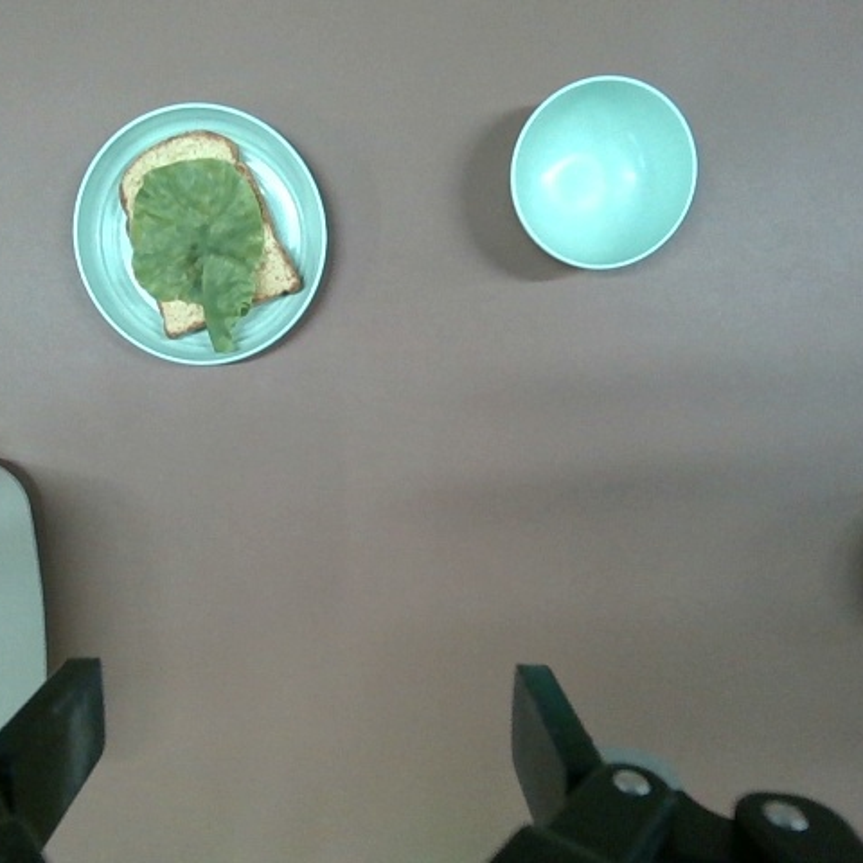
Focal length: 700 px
Input: Any idea how wide the bowl is?
Output: 0.134m.
Input: What distance separates the bowl from the camera?
Output: 0.542m.
